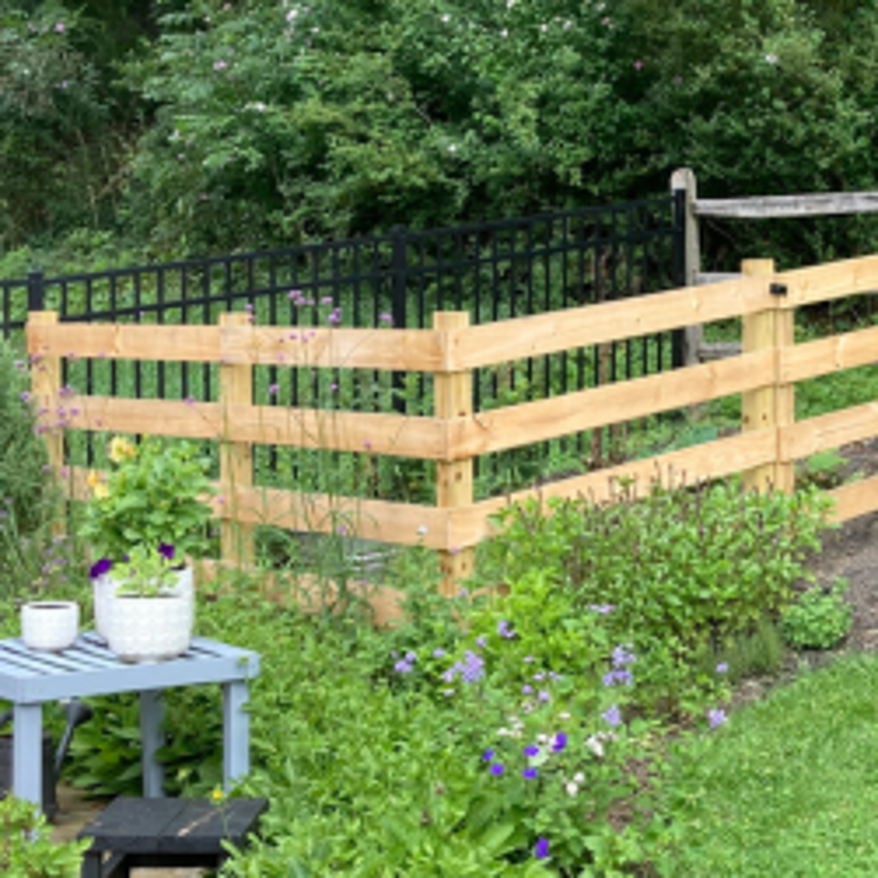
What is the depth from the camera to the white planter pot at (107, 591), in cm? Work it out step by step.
Opposite edges: (91, 606), (194, 597)
Real span parallel to the image plane ≈ 26.6 cm
Apparent span = √((194 − 91)² + (606 − 597)²) = 103 px
Focal length ≈ 1840 px
Distance = focal length × real span ÷ apparent span = 1840 × 26.6 ÷ 103 = 475.2 cm
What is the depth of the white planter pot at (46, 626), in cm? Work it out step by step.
Opposite edges: (19, 626), (80, 626)
Real span parallel to the image plane ≈ 15.7 cm
Apparent span = 80 − 19 = 61 px
Distance = focal length × real span ÷ apparent span = 1840 × 15.7 ÷ 61 = 473.6 cm
